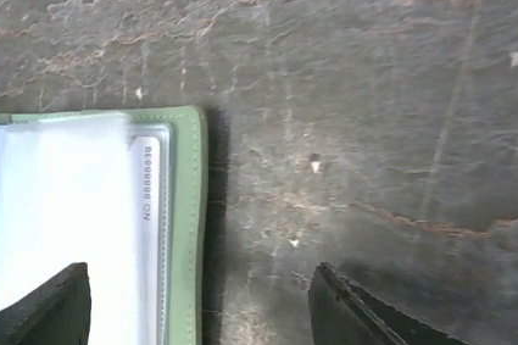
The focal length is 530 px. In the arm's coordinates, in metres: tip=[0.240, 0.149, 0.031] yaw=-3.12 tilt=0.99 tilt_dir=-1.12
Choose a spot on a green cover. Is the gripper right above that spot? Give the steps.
Green cover: at (184, 117)
Where the gripper would land: (242, 264)
Offset right in the picture ≈ -0.017 m
Offset up in the picture ≈ 0.048 m
Picture right, in the arm's axes = (cos(yaw), sin(yaw)) = (cos(-3.12), sin(-3.12)) = (-1.000, -0.022)
Picture up, in the arm's axes = (-sin(yaw), cos(yaw)) = (0.022, -1.000)
Move = offset right × picture right + offset up × picture up = -0.017 × (-1.000, -0.022) + 0.048 × (0.022, -1.000) = (0.018, -0.048) m
Goal = tip + move = (0.240, 0.149) + (0.018, -0.048) = (0.258, 0.101) m
Distance to move = √(0.018² + (-0.048)²) = 0.051 m
Lined up (within 0.02 m)? 0.051 ≥ 0.02, so no
